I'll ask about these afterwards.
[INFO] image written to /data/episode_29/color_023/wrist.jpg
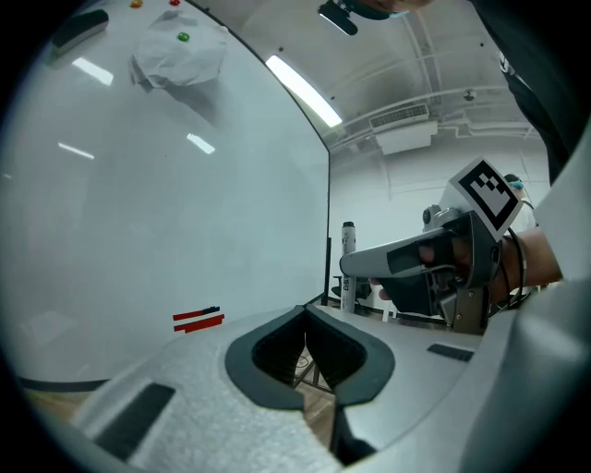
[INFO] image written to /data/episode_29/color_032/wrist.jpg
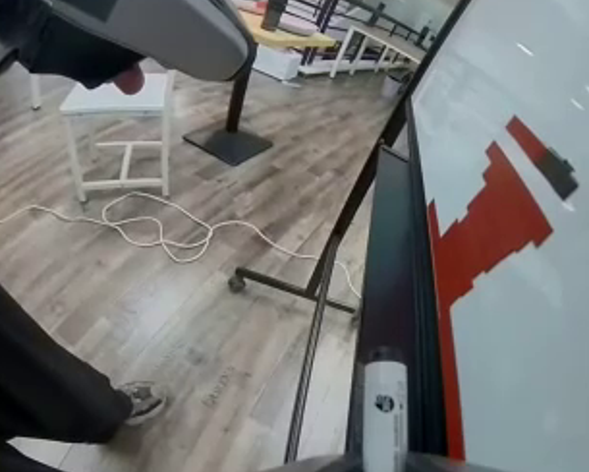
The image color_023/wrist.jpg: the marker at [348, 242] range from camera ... 15.1 cm
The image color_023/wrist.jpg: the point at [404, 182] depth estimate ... 210.4 cm
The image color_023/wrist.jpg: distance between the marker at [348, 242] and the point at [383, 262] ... 4.8 cm
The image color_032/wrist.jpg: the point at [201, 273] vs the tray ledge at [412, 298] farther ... the point at [201, 273]
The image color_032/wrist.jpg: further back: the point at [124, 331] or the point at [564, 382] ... the point at [124, 331]
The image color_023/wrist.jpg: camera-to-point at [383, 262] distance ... 10.8 cm
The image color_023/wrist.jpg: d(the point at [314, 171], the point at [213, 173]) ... 51.3 cm
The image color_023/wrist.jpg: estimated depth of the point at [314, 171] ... 64.8 cm
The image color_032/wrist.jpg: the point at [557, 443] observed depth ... 4.8 cm
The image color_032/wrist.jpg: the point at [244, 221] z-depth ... 149.5 cm
